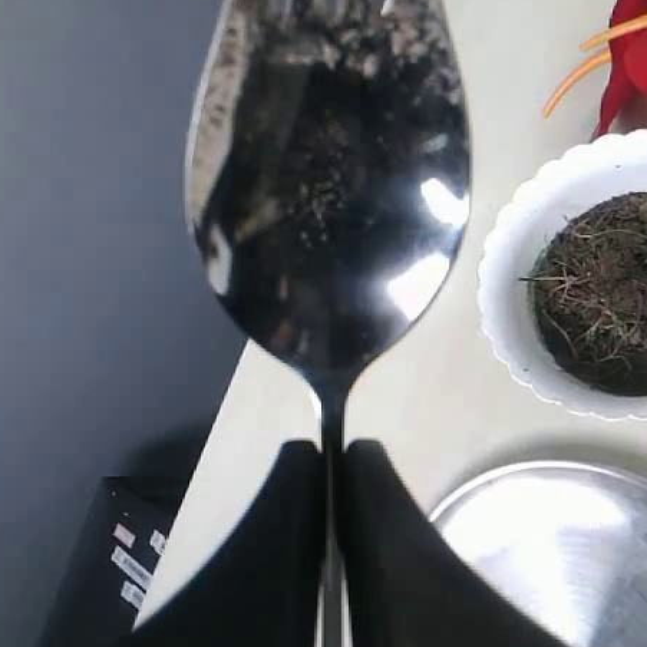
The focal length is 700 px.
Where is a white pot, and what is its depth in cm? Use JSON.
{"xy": [643, 159], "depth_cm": 31.2}
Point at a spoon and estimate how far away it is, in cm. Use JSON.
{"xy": [327, 174], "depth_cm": 10.5}
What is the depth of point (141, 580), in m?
0.816
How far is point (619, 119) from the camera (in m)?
0.401
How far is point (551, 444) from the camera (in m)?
0.384
